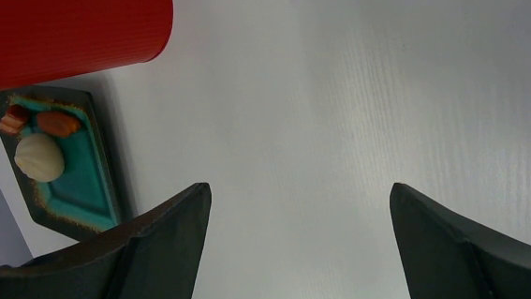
Input: Suppose the gripper grabbed at its current spot and missed the cream-white ball; from the camera's view, was the miss to the left or right of the cream-white ball?
Output: right
Input: Coming at the cream-white ball from the side nearest the gripper: is that from the left or right in the image?
Output: right
Input: If the wrist turned the camera toward the tray seen at [78, 205], would it be turning right or left?
Output: left
